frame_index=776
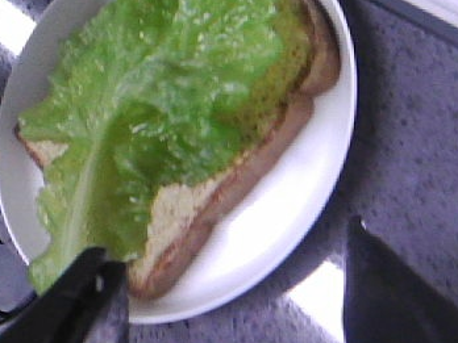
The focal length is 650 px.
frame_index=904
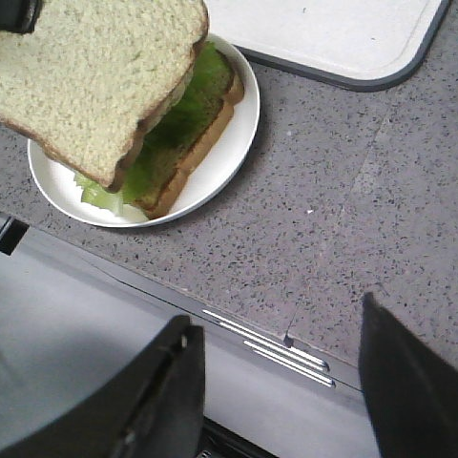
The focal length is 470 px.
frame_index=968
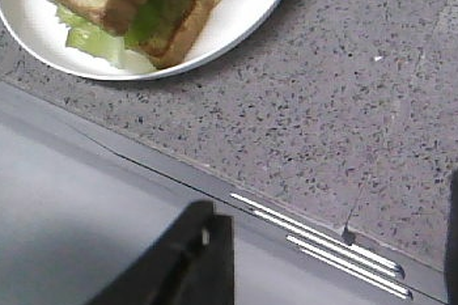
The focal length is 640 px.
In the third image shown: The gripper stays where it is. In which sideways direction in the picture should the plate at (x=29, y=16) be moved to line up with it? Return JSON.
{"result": "right"}

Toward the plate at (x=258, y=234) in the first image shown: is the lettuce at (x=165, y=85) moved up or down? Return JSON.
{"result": "down"}

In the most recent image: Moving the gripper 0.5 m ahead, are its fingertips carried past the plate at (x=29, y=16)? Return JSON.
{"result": true}

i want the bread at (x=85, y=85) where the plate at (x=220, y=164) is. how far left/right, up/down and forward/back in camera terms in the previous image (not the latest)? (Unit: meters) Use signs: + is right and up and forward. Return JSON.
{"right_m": 0.076, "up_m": -0.041, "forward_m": 0.062}

